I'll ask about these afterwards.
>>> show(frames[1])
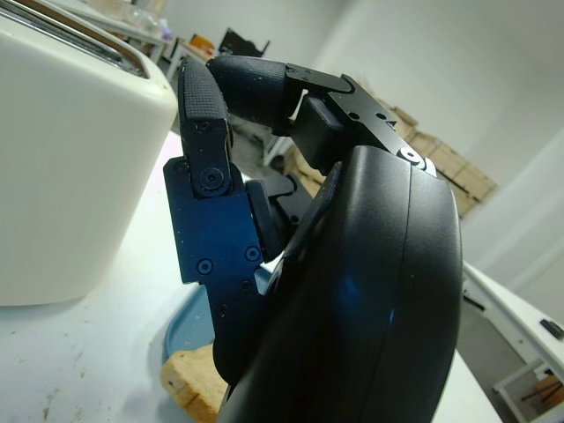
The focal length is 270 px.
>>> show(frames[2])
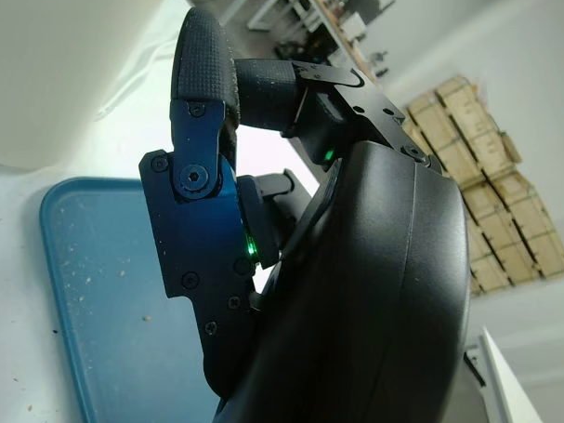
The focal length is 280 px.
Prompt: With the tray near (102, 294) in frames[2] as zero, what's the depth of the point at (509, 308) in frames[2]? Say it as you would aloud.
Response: Two thousand six hundred eighty-two millimetres.

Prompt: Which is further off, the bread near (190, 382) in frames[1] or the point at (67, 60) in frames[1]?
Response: The bread near (190, 382) in frames[1].

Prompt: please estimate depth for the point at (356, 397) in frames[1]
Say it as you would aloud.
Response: Forty-eight millimetres.

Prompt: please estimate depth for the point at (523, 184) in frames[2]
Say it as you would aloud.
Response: Two thousand six hundred forty-four millimetres.

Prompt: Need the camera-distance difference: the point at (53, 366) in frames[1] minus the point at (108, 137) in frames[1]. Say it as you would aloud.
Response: Twenty-one millimetres.

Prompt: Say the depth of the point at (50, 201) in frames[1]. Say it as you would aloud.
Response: One hundred forty-one millimetres.

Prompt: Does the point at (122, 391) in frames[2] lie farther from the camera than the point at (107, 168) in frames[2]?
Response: No.

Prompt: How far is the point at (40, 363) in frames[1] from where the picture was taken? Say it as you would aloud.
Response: One hundred fifty-five millimetres.

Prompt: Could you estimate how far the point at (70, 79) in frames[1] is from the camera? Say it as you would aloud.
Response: One hundred twelve millimetres.

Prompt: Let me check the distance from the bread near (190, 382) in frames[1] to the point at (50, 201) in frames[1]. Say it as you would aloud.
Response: One hundred thirty-three millimetres.

